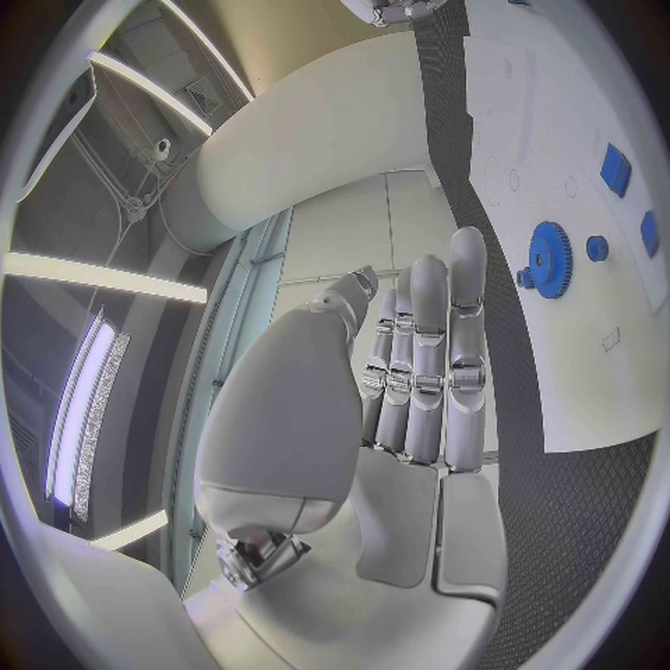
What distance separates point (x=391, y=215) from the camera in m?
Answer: 1.25 metres
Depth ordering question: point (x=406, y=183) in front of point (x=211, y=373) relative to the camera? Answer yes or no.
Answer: yes
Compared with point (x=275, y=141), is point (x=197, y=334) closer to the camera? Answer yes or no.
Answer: no
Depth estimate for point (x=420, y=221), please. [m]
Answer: 1.15 metres
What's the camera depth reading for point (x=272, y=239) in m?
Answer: 2.10 metres
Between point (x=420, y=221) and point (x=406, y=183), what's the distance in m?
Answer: 0.34 metres
